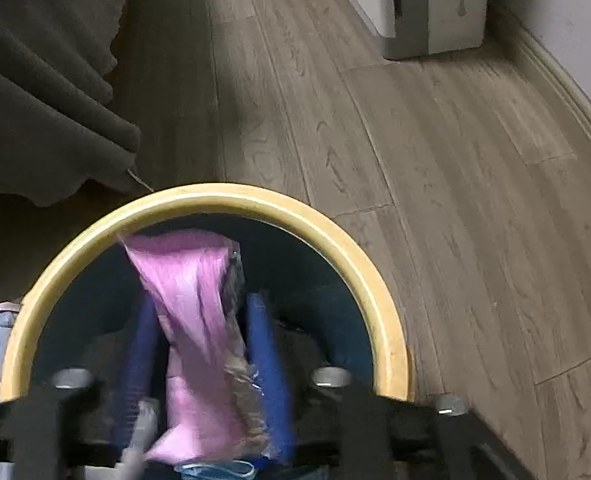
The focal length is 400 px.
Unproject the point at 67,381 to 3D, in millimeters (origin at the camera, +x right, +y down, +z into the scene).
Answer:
(-47, 32, 71)

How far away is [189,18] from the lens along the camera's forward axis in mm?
912

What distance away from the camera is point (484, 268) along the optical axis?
489mm

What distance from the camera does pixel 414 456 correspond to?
7.6 centimetres

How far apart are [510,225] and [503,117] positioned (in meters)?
0.214

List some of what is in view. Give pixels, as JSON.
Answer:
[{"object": "pink wrapper", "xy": [201, 335]}]

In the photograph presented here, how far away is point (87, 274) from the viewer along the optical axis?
0.874ft

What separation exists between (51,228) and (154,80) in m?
0.397

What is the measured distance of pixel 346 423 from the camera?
7.1 cm

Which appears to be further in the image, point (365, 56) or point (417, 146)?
point (365, 56)

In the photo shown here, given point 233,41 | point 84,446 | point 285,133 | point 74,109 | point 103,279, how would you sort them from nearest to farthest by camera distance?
1. point 84,446
2. point 103,279
3. point 74,109
4. point 285,133
5. point 233,41

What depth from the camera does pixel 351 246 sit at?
0.233 metres

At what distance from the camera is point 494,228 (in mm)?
514

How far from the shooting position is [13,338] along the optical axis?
224 millimetres

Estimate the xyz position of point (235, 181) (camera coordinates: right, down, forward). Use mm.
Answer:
(-94, -91, 614)

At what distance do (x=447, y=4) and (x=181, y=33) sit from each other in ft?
2.113

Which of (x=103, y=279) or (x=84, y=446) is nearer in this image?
(x=84, y=446)

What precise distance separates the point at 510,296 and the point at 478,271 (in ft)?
0.185
